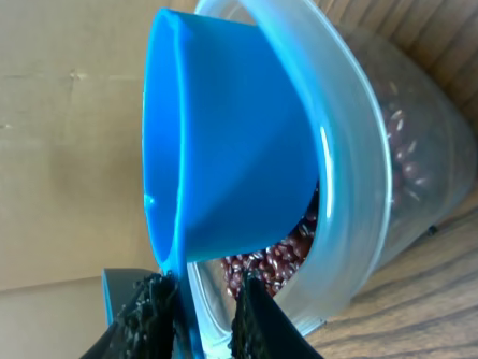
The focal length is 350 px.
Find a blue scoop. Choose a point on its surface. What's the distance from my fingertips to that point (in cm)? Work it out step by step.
Where the fingertips would meet: pixel (209, 292), depth ≈ 9.5 cm
Blue scoop: pixel (230, 161), depth ≈ 9.0 cm
Forward = object depth - fingertip depth = 9.0 - 9.5 = -0.5 cm
Right of the fingertips ≈ 0.6 cm
Down from the fingertips ≈ -3.5 cm
Total distance = √(forward² + right² + down²) = √((-0.5)² + 0.6² + (-3.5)²) = 3.6 cm
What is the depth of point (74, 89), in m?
0.51
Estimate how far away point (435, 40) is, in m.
0.12
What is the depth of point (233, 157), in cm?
9.0
